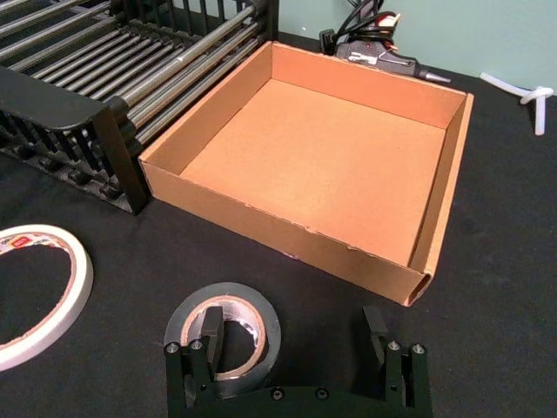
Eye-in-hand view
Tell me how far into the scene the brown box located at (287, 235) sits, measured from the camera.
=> 216 mm
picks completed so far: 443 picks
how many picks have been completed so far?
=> 443 picks
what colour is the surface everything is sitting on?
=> the surface is black.
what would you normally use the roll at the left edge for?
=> sticking things together
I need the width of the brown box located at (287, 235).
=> 200 mm
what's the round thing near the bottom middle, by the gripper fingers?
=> a roll of grey tape
